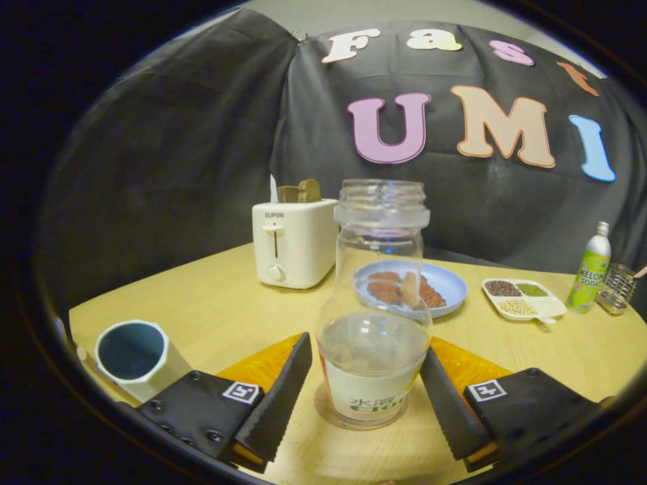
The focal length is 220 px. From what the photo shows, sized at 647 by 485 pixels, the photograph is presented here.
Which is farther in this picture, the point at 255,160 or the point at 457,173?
the point at 255,160

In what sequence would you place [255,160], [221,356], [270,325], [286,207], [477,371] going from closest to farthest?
[477,371] < [221,356] < [270,325] < [286,207] < [255,160]

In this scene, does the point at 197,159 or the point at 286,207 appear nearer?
the point at 286,207

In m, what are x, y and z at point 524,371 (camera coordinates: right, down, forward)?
(0.085, 0.068, 0.050)

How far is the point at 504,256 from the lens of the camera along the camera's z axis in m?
0.517

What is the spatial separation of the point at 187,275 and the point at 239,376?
47.3 centimetres

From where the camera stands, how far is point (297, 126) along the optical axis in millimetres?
886

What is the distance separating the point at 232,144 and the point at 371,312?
900mm

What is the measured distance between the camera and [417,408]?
5.04 inches

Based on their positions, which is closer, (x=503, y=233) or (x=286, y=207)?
(x=286, y=207)

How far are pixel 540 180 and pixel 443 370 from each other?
72.8cm

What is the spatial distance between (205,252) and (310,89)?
36.96 inches

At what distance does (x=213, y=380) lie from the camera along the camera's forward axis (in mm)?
73

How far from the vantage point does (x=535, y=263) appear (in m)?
0.449

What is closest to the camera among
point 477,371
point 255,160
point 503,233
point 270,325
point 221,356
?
point 477,371

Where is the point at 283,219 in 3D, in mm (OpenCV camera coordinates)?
(-69, -45, 373)

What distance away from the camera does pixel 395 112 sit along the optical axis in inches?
24.93

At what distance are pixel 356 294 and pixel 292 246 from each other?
30.0 cm

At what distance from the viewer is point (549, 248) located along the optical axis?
1.347ft

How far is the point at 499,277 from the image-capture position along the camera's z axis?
0.361 meters

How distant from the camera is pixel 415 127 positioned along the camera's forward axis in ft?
1.990

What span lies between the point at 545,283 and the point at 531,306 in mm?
175

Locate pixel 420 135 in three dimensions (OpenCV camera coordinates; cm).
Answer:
(30.0, -42.0, 60.4)
